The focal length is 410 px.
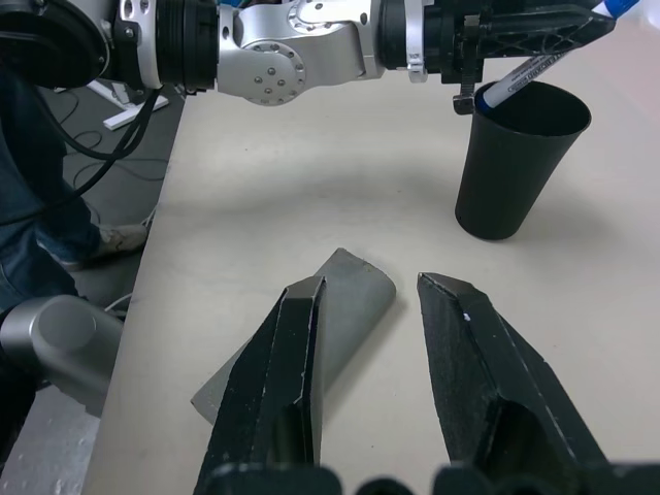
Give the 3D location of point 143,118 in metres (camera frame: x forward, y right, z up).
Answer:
(0.311, -0.137, 0.099)

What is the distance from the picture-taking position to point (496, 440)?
2.52 inches

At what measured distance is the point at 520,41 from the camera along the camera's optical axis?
0.765 ft

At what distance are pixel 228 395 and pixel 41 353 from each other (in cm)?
40.0

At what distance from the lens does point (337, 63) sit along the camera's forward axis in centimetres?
27.1

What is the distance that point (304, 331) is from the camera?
0.234 ft

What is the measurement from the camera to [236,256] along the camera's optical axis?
0.337 m

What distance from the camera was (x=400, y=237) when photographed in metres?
0.353

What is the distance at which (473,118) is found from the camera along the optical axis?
0.958ft

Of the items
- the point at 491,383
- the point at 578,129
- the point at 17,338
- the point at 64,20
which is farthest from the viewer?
the point at 17,338

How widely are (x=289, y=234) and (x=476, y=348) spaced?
0.293m

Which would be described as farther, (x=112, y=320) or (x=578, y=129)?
(x=112, y=320)

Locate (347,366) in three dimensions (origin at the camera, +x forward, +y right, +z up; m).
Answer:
(0.271, 0.016, -0.079)

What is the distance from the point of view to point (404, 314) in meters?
0.300

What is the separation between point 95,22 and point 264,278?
0.658 ft

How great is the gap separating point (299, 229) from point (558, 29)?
22.8cm

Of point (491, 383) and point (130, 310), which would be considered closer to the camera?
point (491, 383)

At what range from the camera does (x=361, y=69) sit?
27.9 cm

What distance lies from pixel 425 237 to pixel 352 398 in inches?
6.21

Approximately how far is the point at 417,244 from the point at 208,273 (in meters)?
0.174

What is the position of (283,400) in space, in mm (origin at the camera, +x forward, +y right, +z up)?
(60, -6, -23)

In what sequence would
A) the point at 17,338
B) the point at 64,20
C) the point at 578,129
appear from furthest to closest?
the point at 17,338 > the point at 578,129 > the point at 64,20

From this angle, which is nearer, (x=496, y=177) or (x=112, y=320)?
(x=496, y=177)
